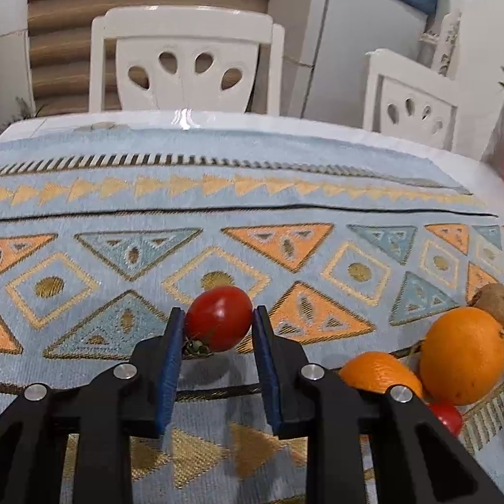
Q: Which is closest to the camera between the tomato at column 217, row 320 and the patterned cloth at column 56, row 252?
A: tomato
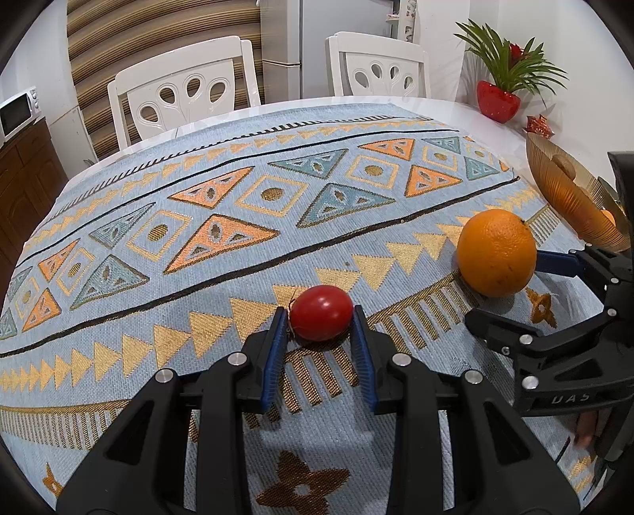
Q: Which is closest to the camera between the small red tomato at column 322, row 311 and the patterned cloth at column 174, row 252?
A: small red tomato
